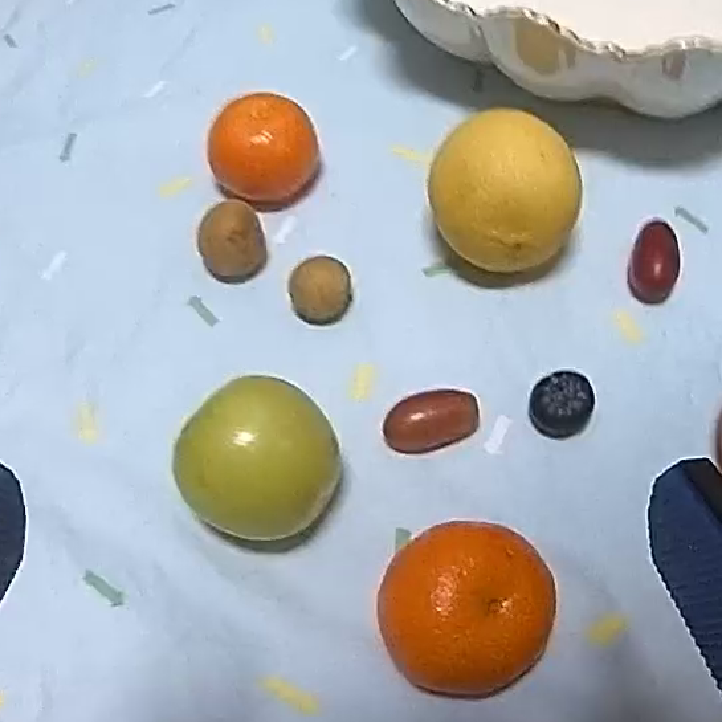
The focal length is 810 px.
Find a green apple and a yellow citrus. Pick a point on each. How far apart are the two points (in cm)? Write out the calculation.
Green apple: pixel (256, 460), depth ≈ 21.1 cm
Yellow citrus: pixel (504, 191), depth ≈ 26.3 cm
Difference across the image ≈ 10.7 cm
Depth difference = 26.3 − 21.1 = 5.2 cm
Straight-line distance = √(difference across the image² + depth difference²) = √(10.7² + 5.2²) = 11.9 cm
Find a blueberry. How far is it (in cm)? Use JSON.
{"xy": [561, 403], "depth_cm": 24.5}
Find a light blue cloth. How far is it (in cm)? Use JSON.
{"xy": [80, 80], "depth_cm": 39.6}
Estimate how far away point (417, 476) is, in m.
0.24
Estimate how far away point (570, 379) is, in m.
0.25
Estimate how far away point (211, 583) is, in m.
0.23
